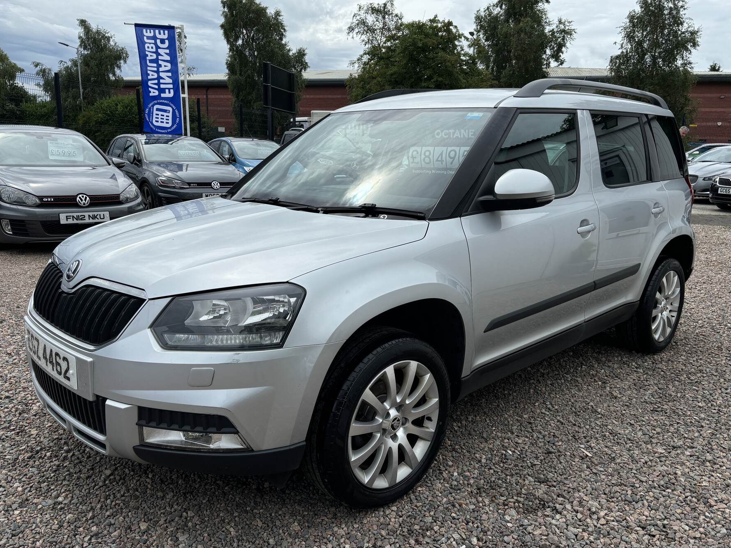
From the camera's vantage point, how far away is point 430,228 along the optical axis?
8.30 ft

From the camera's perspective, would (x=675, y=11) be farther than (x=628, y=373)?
Yes

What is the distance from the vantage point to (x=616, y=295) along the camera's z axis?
370 cm

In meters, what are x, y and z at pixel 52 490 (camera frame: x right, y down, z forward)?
(-1.32, 0.91, 2.55)

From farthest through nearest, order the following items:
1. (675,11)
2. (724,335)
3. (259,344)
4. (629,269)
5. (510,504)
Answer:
1. (675,11)
2. (724,335)
3. (629,269)
4. (510,504)
5. (259,344)

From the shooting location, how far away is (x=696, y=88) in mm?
55218

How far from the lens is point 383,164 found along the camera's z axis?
9.73 ft

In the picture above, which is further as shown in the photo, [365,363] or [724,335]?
[724,335]

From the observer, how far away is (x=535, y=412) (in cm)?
335

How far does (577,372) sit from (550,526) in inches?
69.6

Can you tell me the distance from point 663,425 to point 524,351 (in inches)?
36.6

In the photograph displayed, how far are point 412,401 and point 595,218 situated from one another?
5.34 ft

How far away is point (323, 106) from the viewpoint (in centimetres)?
5980

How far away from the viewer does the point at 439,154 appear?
2867 millimetres

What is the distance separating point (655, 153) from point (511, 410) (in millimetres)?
2108

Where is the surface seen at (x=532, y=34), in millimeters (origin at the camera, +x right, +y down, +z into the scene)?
(11581, -16650, 41728)

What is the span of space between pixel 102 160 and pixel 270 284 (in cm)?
748

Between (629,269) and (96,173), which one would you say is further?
(96,173)

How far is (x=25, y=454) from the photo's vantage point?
9.27 ft

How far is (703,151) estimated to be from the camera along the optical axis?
74.9ft

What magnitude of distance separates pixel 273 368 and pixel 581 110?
2.47 meters

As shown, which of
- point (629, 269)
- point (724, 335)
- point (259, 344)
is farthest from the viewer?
point (724, 335)

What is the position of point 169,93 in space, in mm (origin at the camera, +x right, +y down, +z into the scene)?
(-5722, -5260, 17705)
